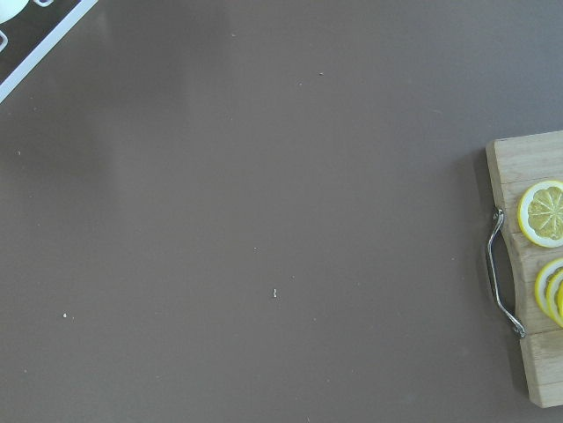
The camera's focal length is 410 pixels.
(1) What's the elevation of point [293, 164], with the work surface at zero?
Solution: 0.0 in
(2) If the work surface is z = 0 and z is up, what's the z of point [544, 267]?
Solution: 0.8 in
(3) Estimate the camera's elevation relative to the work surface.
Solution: 14.6 in
